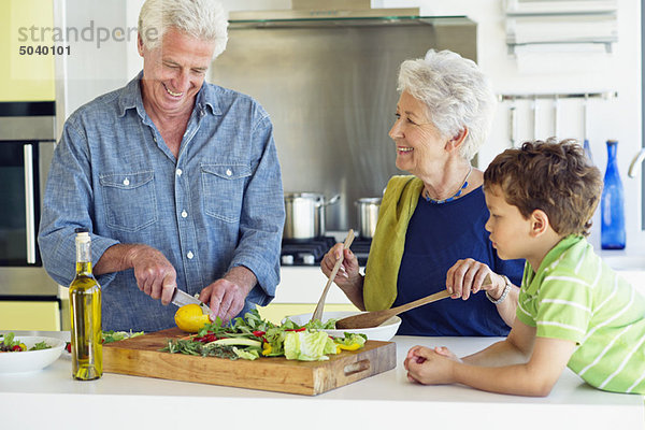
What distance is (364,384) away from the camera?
1.30m

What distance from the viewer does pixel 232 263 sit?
1.86 metres

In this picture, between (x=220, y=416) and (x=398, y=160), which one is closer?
(x=220, y=416)

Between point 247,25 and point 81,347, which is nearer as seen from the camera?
point 81,347

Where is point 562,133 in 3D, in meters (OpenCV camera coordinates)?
(1.03, -0.35, 3.36)

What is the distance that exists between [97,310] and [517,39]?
7.99 feet

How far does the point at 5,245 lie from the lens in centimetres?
316

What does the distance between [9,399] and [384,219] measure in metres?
1.06

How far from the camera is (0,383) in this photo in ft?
4.37

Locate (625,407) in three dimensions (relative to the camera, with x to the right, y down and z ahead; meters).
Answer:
(0.44, 0.28, 1.15)

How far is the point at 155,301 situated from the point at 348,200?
71.0 inches

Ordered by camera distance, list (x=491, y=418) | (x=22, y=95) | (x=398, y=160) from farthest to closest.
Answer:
1. (x=22, y=95)
2. (x=398, y=160)
3. (x=491, y=418)

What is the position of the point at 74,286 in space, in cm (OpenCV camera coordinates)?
(-40, 12, 128)

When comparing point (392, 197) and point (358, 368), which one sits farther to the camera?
point (392, 197)

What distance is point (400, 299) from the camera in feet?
6.34

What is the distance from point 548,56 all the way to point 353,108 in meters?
0.90

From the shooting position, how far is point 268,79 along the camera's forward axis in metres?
3.68

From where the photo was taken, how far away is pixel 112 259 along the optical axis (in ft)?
5.81

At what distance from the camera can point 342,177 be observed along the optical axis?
365cm

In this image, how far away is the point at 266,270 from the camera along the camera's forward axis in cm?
189

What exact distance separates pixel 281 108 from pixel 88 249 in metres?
2.47

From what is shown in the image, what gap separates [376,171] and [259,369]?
2.45 meters

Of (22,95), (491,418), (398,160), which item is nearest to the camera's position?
(491,418)
